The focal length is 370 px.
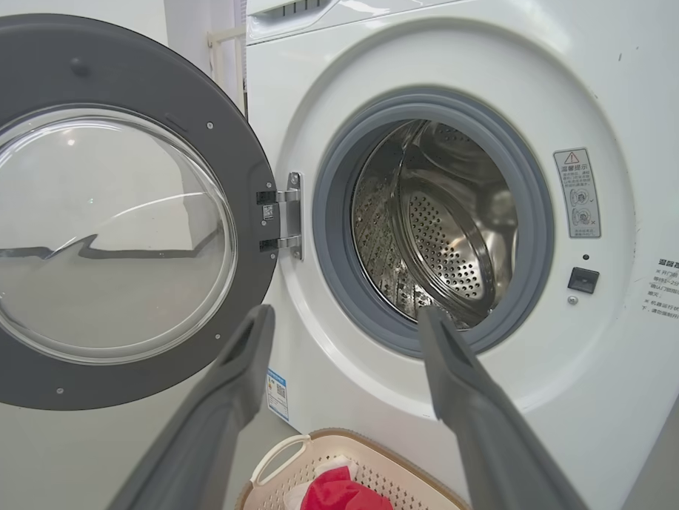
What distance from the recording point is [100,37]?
0.343m

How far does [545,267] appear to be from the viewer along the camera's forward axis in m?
0.351

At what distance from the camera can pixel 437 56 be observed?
36.2 centimetres

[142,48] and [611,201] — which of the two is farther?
[142,48]

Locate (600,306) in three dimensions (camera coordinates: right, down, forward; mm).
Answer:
(234, 46, 326)

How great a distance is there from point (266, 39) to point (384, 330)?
433mm

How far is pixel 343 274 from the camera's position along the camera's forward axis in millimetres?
549

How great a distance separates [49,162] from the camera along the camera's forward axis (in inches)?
13.43

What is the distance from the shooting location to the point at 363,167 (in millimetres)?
539

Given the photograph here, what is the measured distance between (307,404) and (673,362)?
0.515 m

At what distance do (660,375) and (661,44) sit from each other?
25.5 cm

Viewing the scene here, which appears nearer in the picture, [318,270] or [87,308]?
[87,308]

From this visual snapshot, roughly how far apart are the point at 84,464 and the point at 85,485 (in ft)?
0.154

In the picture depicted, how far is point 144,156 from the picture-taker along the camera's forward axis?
1.272 ft

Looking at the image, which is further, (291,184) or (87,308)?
(291,184)

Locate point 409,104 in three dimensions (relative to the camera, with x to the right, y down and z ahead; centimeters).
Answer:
(7.4, -16.3, 39.2)

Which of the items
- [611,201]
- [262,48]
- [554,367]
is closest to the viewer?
[611,201]

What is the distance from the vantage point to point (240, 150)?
1.516 feet

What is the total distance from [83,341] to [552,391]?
0.511m

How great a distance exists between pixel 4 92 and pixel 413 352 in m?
0.516

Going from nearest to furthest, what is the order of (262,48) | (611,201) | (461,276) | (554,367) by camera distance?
(611,201)
(554,367)
(262,48)
(461,276)

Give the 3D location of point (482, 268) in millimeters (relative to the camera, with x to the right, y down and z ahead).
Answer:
(288, 27, 746)

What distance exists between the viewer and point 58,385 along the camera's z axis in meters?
0.404
